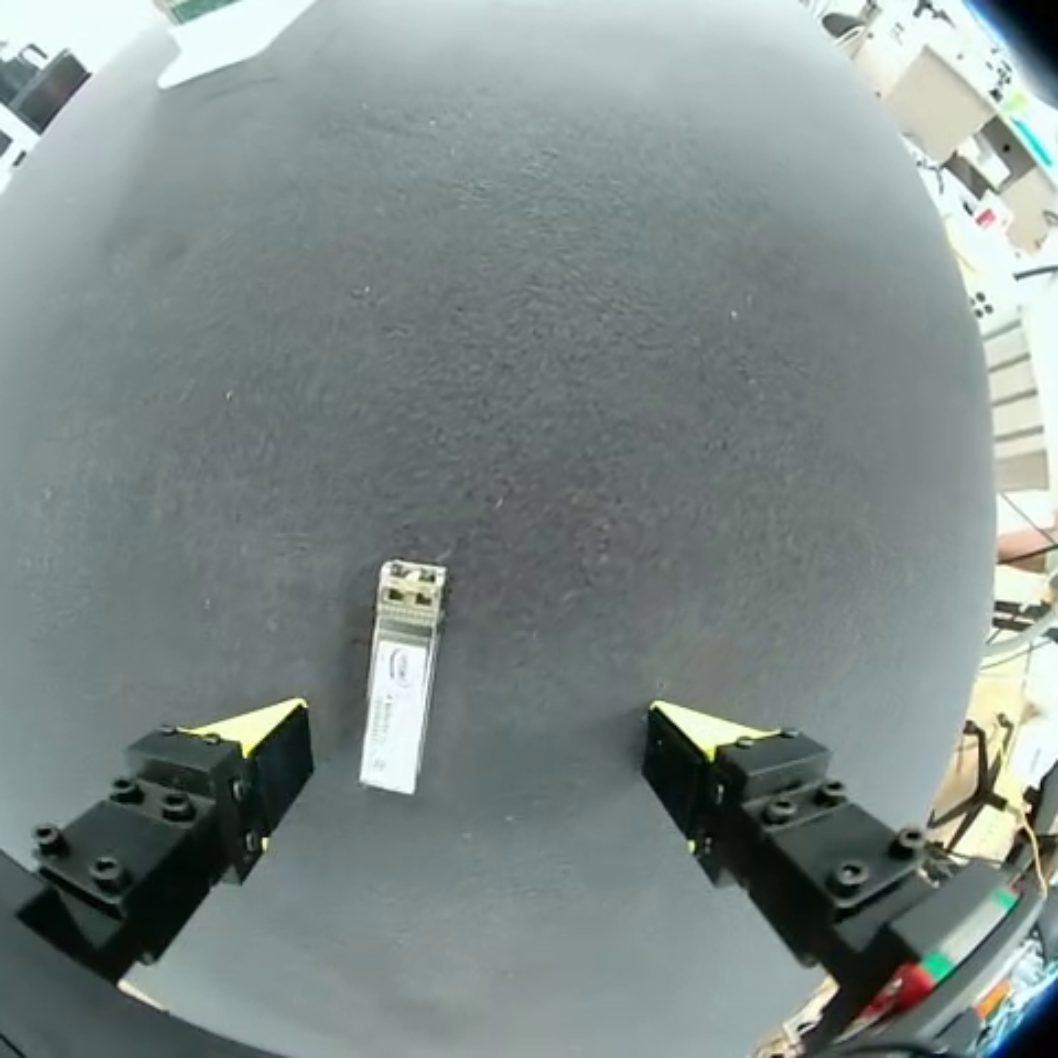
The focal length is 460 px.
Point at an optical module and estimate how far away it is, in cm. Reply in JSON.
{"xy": [393, 706], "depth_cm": 9.9}
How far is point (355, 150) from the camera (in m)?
0.112
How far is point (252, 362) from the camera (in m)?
0.110
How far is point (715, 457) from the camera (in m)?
0.103
